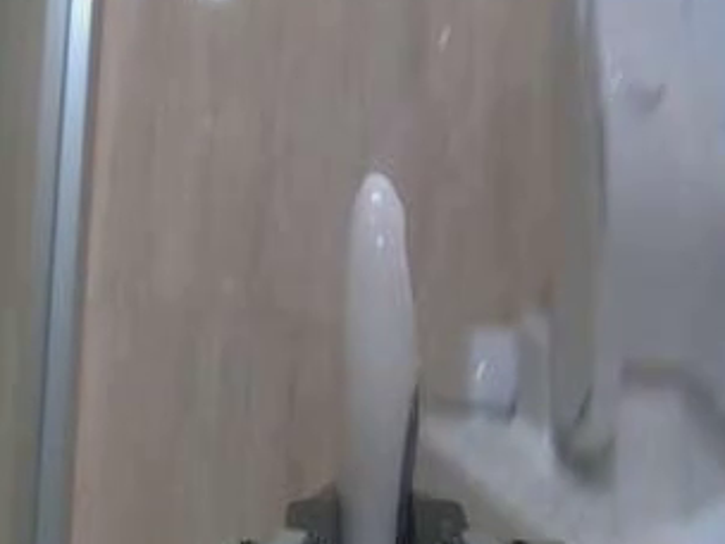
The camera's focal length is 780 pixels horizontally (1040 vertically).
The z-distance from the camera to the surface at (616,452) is 58.0 cm.
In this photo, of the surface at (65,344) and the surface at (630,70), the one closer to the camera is the surface at (630,70).
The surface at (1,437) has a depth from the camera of 82.4 cm.
